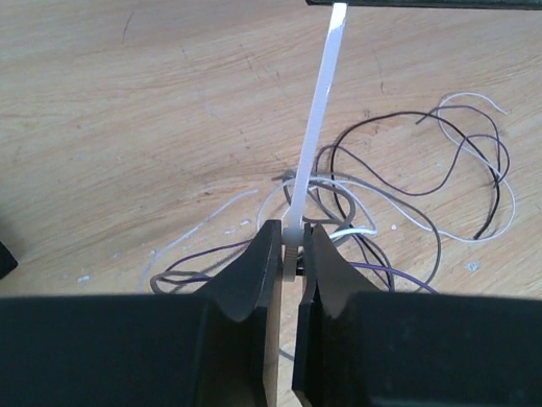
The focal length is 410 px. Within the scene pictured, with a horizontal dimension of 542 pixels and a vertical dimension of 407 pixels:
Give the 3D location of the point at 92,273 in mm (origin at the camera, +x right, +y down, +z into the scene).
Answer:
(-136, 54, 320)

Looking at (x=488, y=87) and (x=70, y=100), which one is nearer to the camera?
(x=70, y=100)

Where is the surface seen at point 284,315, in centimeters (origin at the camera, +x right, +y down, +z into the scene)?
(1.1, 9.1, 33.5)

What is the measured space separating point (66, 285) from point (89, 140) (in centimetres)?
12.3

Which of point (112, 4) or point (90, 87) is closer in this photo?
point (90, 87)

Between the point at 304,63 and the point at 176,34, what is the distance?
0.444 ft

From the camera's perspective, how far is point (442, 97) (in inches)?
17.71

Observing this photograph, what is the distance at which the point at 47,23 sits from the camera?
38.9 cm

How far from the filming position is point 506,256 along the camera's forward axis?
0.393 m

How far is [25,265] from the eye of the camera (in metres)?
0.314

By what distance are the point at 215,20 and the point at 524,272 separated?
16.07 inches

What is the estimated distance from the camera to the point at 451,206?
40.2cm

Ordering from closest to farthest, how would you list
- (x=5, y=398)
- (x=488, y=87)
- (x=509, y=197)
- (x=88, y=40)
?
(x=5, y=398) → (x=88, y=40) → (x=509, y=197) → (x=488, y=87)

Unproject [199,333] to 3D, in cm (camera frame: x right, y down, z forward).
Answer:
(-0.7, 1.3, 4.1)

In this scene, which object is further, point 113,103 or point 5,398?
point 113,103

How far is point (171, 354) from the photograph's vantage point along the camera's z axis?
0.127ft

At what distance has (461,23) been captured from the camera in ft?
1.634

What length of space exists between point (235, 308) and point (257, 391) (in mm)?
16

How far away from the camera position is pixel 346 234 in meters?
0.371

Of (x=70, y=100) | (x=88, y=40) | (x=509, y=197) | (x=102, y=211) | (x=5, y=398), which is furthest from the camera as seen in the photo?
(x=509, y=197)

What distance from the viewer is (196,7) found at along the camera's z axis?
0.429 metres

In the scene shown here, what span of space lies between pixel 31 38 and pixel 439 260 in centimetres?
43.3

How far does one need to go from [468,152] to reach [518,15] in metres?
0.256
